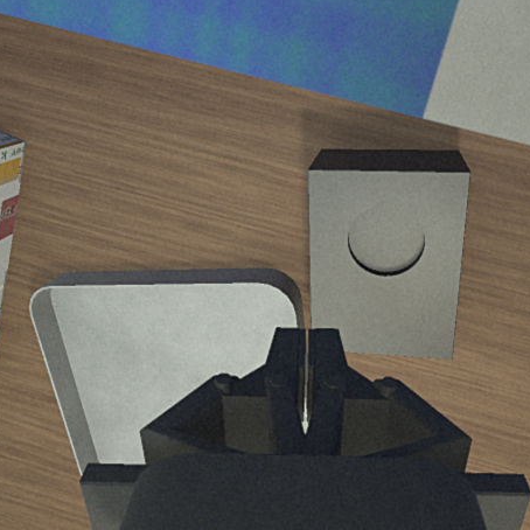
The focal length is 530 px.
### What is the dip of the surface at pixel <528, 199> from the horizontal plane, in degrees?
0°

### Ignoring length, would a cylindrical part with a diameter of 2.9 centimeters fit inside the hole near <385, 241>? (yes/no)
yes

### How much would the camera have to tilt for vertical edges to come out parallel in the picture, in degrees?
63°

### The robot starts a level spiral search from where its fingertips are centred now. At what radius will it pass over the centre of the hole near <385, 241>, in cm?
2.5 centimeters

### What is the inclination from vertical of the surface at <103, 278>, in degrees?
0°

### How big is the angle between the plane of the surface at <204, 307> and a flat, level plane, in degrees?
0°

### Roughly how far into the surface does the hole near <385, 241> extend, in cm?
0.6 centimeters

